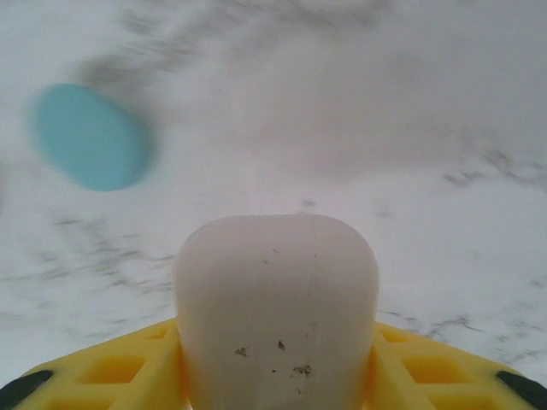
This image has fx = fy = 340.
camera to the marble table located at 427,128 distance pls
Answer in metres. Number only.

0.154

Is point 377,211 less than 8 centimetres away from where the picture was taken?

No.

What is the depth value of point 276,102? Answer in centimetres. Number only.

16.5

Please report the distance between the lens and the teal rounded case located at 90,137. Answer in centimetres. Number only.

15.8

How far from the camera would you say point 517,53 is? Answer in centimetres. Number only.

14.5

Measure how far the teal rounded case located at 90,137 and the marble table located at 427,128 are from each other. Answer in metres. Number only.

0.157

